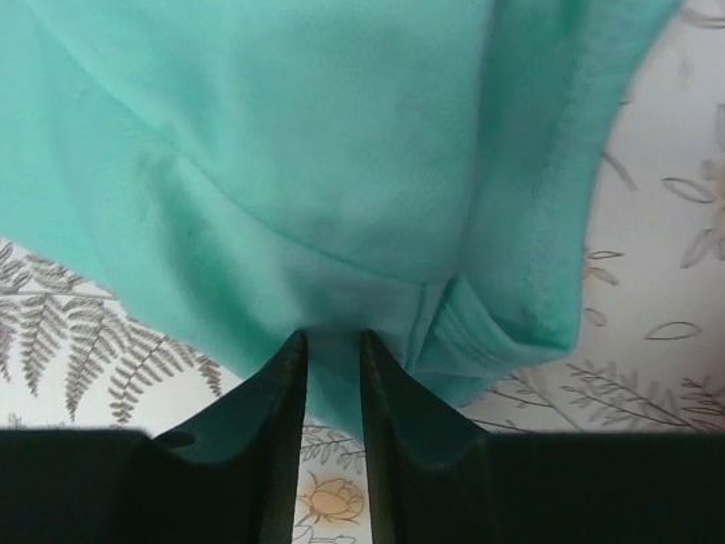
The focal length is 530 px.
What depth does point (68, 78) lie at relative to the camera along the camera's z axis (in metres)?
0.15

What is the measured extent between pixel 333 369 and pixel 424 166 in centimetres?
6.6

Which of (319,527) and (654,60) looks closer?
(654,60)

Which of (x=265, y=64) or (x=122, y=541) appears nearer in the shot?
(x=122, y=541)

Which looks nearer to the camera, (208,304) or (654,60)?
(654,60)

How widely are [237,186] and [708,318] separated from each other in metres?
0.12

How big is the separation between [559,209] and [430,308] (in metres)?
0.04

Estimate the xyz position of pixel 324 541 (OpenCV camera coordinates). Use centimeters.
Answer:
(-1.3, 9.4, 18.2)

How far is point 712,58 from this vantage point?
11.5 centimetres

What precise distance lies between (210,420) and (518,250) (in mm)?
87

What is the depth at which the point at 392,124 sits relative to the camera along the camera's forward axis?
0.429 feet

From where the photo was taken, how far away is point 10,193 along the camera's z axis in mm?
165

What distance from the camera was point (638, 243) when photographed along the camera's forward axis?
129 millimetres

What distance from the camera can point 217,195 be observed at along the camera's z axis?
0.484ft

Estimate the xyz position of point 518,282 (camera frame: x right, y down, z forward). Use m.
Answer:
(0.040, 0.003, 0.137)

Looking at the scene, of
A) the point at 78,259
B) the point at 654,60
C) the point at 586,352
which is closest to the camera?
the point at 654,60

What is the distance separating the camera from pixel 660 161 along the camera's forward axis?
123 mm

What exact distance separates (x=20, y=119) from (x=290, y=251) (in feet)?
0.32

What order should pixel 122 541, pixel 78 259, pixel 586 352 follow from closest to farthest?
pixel 122 541 → pixel 586 352 → pixel 78 259

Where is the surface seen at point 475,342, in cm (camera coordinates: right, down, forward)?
(3.0, 1.9, 14.2)

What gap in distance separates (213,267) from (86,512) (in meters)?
0.13

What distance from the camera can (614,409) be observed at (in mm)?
143

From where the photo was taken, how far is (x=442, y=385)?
0.497 ft
